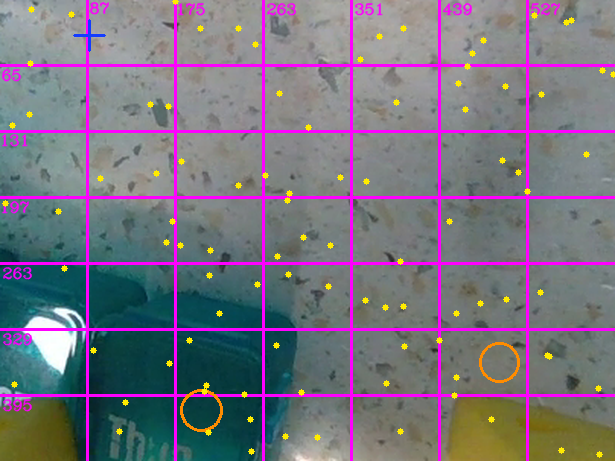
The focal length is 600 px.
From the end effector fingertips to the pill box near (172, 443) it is 1.4 cm.
